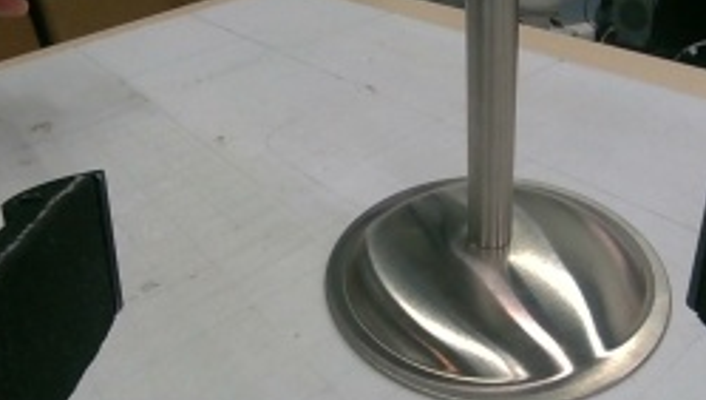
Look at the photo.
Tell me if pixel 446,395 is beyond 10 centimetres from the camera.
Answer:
Yes.
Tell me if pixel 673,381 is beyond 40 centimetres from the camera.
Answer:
No.
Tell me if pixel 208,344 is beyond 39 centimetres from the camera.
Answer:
No.
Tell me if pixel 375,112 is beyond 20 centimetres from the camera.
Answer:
Yes.
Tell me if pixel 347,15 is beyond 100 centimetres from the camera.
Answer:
No.
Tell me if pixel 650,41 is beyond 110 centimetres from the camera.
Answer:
Yes.
